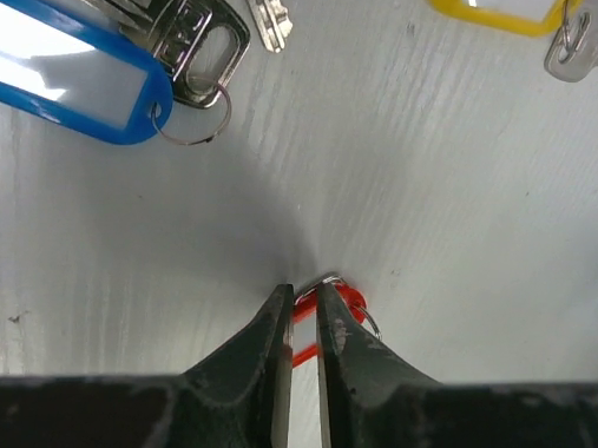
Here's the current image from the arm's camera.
camera-to-point at (531, 309) minus camera-to-point at (164, 47)?
about 0.108 m
